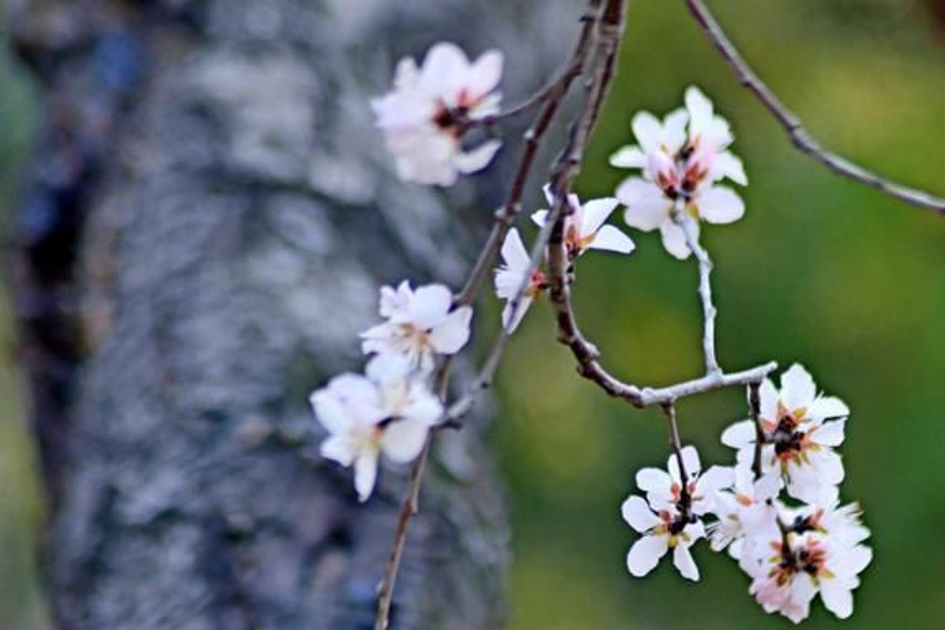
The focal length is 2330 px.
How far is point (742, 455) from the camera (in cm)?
50.1
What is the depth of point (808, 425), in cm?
48.7
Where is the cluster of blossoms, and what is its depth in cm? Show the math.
Position in the image: (763, 506)
Endpoints: (635, 529), (835, 489)
Apparent size = √((835 - 635)² + (529 - 489)²) = 204 px
Actual size ≈ 4.3 cm
Depth = focal length · actual size / apparent size = 2330 · 4.3 / 204 = 49.1 cm
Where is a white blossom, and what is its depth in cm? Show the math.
Position in the image: (680, 171)
Endpoints: (666, 250), (698, 91)
Apparent size = √((698 - 666)² + (250 - 91)²) = 162 px
Actual size ≈ 3.5 cm
Depth = focal length · actual size / apparent size = 2330 · 3.5 / 162 = 50.3 cm
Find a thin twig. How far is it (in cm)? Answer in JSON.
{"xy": [442, 374], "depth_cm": 46.2}
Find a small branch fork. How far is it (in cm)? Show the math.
Position in the image: (701, 289)
Endpoints: (680, 207), (717, 374)
Apparent size = √((717 - 680)² + (374 - 207)²) = 171 px
Actual size ≈ 3.7 cm
Depth = focal length · actual size / apparent size = 2330 · 3.7 / 171 = 50.4 cm
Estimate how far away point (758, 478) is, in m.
0.489
